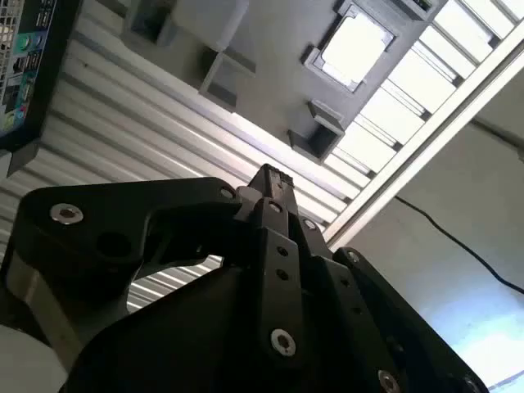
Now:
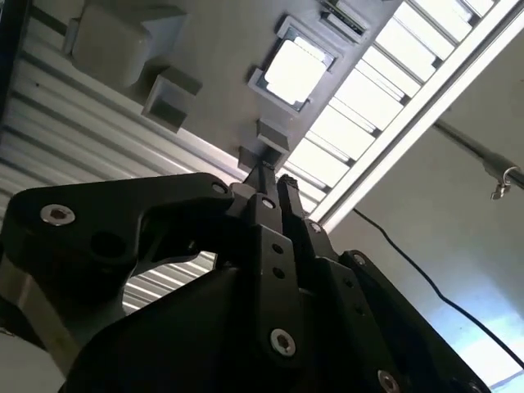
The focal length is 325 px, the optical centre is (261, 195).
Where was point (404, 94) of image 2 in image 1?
[458, 75]
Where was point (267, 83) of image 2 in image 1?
[324, 62]
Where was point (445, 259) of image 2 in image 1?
[455, 256]
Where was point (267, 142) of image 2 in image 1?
[323, 122]
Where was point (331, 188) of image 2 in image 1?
[376, 174]
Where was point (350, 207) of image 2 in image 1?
[391, 194]
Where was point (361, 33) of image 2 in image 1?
[427, 8]
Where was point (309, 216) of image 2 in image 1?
[351, 204]
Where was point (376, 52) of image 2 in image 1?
[433, 32]
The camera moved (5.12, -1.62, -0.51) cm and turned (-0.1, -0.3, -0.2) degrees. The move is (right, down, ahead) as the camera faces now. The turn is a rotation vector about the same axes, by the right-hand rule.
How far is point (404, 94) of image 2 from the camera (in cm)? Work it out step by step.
Same point in image 1: (458, 75)
Lens distortion: small
With the camera's turn undone = (458, 75) rotated by (0.1, 0.3, 0.2) degrees = (461, 75)
Shift in x = 461 - 404 = 57 px
Pixels from centre = 461 - 261 = 200 px
Depth = (focal length · move right - pixels from centre · move ahead) / shift = (325 · 5.12 - 200 · (-0.51)) / 57 = (1664 - (-102)) / 57 = 1766 / 57 = 31.0 cm
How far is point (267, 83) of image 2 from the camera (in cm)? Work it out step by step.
Same point in image 1: (324, 62)
Lens distortion: small
With the camera's turn undone = (324, 62) rotated by (0.1, 0.3, 0.2) degrees = (326, 61)
Shift in x = 326 - 267 = 59 px
Pixels from centre = 326 - 261 = 65 px
Depth = (focal length · move right - pixels from centre · move ahead) / shift = (325 · 5.12 - 65 · (-0.51)) / 59 = (1664 - (-33.15)) / 59 = 1697.15 / 59 = 28.8 cm
